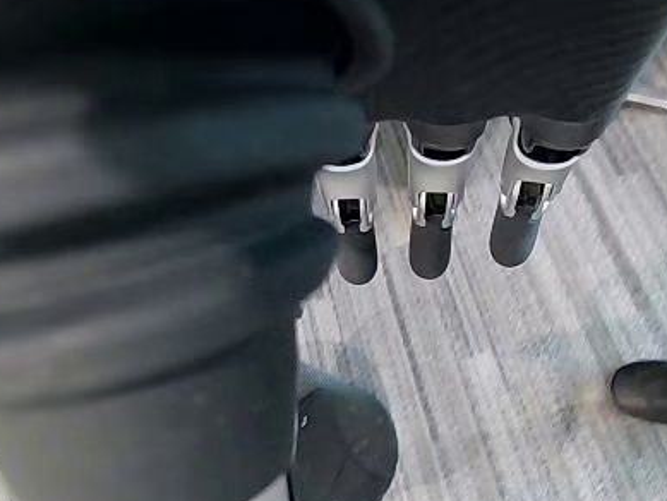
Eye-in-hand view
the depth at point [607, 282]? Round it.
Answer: 57 cm.
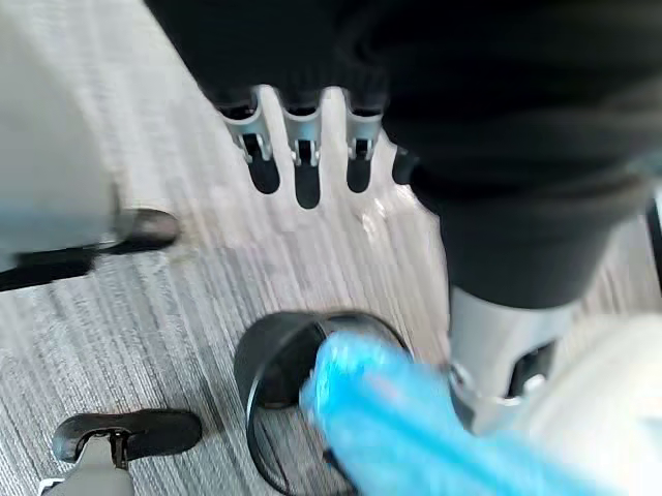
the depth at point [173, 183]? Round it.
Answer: 52 cm.
